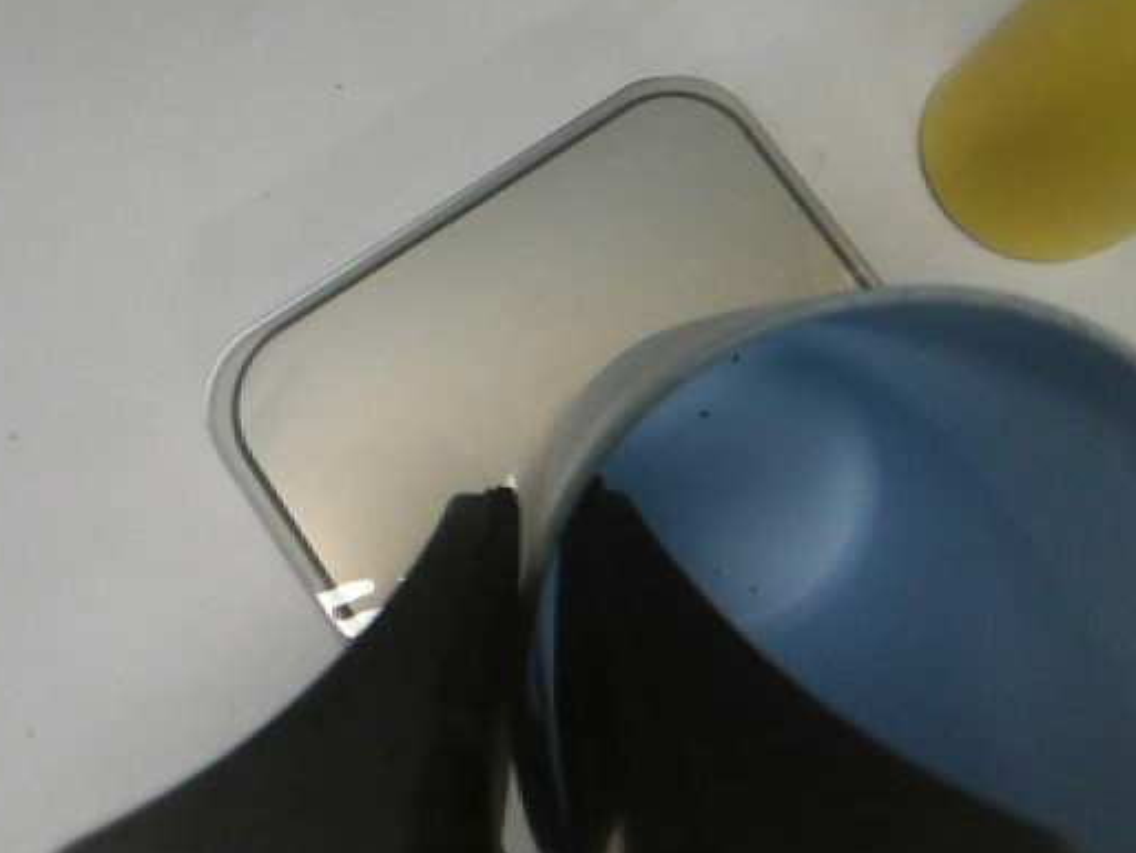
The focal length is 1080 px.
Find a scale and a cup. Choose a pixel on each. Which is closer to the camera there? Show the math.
Scale: pixel (492, 311), depth ≈ 23.4 cm
Cup: pixel (913, 543), depth ≈ 16.9 cm
Depths: 16.9 < 23.4
Closer to the camera: cup
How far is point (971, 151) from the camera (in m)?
0.269
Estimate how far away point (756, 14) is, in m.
0.300
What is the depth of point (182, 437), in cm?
26.4
